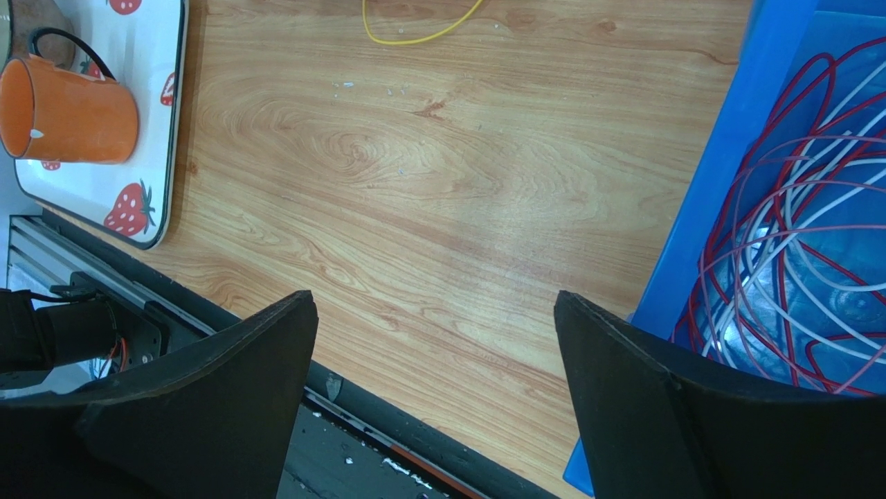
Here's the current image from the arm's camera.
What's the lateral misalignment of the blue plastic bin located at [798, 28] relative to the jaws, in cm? 8.9 cm to the right.
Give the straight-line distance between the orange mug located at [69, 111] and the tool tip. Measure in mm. 438 mm.
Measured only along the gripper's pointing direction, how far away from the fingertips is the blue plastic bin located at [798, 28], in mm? 28 mm.
